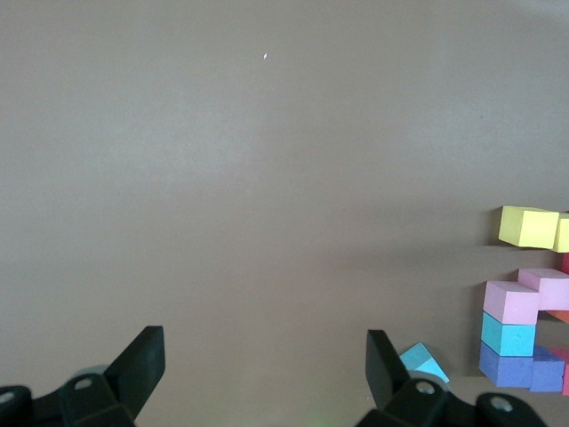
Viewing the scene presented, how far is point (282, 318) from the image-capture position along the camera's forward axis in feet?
2.213

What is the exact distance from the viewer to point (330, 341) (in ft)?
2.229

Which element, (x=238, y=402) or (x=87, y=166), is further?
(x=238, y=402)

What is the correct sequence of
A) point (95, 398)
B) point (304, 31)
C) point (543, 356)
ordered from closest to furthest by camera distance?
point (95, 398) < point (304, 31) < point (543, 356)

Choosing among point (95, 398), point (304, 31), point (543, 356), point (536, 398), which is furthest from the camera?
point (536, 398)

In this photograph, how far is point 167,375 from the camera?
69.6cm

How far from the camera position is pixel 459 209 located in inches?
25.19

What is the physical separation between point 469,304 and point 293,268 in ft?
1.150

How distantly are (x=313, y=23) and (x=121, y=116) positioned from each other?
382 mm

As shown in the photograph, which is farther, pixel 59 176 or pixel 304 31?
pixel 59 176

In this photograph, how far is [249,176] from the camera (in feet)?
2.088

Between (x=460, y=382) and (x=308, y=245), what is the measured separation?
16.49 inches

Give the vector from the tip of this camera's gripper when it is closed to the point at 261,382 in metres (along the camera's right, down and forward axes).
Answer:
(-0.041, 0.273, 0.530)

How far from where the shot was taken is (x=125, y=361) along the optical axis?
4.62 inches

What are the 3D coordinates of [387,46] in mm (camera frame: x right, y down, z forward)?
(175, -300, 601)

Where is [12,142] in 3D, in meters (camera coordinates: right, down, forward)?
(-0.509, -0.138, 0.633)

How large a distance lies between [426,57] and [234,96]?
347 mm

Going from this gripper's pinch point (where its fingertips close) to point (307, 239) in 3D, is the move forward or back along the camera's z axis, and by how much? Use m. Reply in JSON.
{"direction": "forward", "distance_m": 0.487}

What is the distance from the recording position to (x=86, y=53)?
609 millimetres

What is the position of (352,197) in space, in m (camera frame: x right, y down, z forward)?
(0.121, -0.036, 0.639)

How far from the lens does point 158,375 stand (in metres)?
0.149

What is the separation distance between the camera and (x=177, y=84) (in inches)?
24.20

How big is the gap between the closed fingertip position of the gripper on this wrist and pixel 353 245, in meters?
0.505

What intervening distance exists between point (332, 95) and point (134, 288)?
523 mm

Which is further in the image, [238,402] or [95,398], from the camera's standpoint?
[238,402]

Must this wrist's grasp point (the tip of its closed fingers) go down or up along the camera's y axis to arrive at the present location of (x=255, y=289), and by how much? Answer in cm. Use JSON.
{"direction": "down", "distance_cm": 7.7}

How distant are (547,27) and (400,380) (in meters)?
0.738
